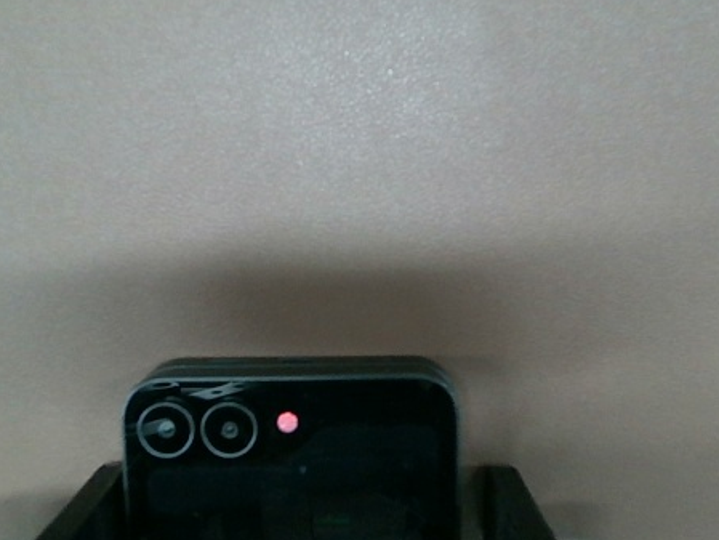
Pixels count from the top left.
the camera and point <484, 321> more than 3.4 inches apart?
yes
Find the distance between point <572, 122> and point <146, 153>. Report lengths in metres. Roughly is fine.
Measured in 3D, the distance from point <572, 122> to point <146, 153> is 0.09 metres.
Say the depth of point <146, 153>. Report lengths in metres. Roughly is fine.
Looking through the camera, point <146, 153> is about 0.14 metres away.
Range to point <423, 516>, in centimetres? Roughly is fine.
Relative to the camera, point <423, 516> sits at a depth of 13 centimetres.
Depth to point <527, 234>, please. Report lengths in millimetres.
The z-distance from the camera to point <527, 234> is 140 millimetres.
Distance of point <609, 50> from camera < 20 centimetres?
yes
